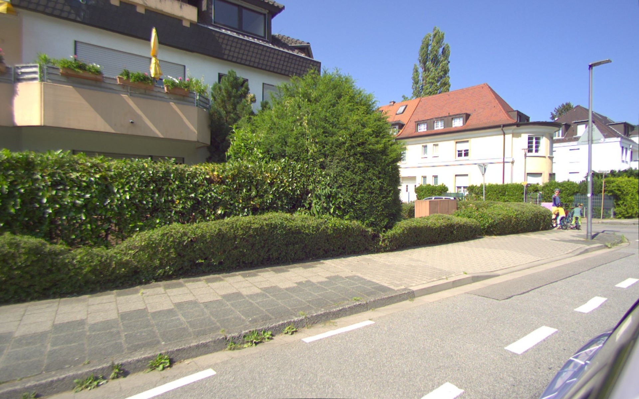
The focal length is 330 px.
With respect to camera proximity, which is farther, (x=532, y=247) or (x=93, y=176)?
(x=532, y=247)

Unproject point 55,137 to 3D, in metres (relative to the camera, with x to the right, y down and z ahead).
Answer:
(-6.75, -1.45, 8.57)

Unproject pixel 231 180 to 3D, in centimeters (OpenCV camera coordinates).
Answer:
(-167, -29, 654)

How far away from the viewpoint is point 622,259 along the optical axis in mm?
7928

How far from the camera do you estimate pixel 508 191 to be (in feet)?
77.7

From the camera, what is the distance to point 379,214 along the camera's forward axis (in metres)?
7.95

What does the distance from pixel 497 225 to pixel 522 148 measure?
20.6m

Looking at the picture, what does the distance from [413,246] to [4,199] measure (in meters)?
8.07

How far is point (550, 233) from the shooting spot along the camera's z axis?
12040 mm

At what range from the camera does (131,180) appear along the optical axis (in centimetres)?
560

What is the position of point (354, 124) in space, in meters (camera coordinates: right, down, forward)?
(0.93, -1.62, 7.83)

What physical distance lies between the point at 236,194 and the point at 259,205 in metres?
0.57

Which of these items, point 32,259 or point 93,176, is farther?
point 93,176

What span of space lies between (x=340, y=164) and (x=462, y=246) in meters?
4.16

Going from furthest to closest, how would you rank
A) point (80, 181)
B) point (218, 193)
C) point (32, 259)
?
point (218, 193), point (80, 181), point (32, 259)

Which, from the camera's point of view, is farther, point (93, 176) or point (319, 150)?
point (319, 150)

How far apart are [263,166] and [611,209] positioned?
23717 millimetres

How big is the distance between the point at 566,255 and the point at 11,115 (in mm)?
13562

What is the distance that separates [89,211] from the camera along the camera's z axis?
5.26m

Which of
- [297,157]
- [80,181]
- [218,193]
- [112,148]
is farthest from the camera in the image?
[112,148]

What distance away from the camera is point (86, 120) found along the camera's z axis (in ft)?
24.6

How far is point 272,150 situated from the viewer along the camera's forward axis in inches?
296

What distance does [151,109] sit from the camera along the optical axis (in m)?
8.29
